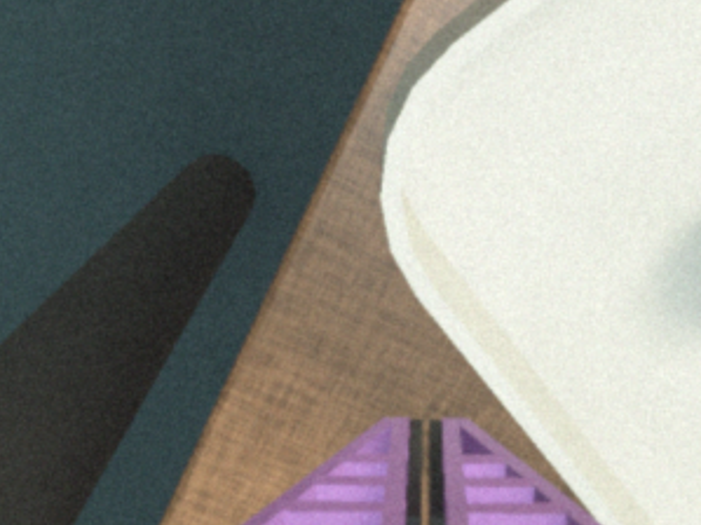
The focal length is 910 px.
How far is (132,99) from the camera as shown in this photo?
3.497 feet

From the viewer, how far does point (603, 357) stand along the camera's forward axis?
0.287m

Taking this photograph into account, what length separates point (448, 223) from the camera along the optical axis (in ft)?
0.908

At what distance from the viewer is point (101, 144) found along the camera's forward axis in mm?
1082

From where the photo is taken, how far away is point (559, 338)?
286 mm

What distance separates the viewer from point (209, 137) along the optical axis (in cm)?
107.4

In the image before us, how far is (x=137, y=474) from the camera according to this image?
1.207 meters

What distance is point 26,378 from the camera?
0.477 meters

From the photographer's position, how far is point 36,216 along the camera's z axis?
1.109 meters
